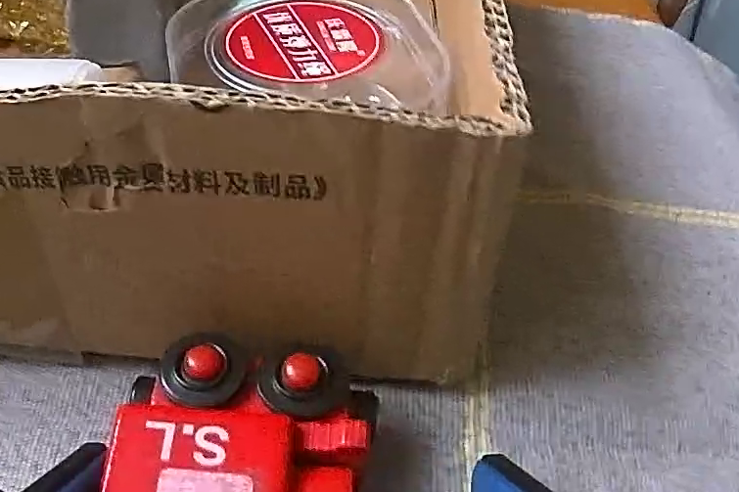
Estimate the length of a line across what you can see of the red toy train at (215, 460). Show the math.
True size ≈ 4.4 cm
Endpoints: (109, 447), (355, 479)
Apparent size = √((355 − 109)² + (479 − 447)²) = 248 px
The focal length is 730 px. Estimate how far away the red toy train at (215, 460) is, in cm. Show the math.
Distance from the camera = focal length × true size / apparent size = 730 × 4.4 / 248 = 13.0 cm
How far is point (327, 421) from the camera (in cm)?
13.1
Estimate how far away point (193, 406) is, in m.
0.13
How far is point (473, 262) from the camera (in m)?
0.14
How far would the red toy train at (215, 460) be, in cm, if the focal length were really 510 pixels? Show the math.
Distance from the camera = focal length × true size / apparent size = 510 × 4.4 / 248 = 9.0 cm
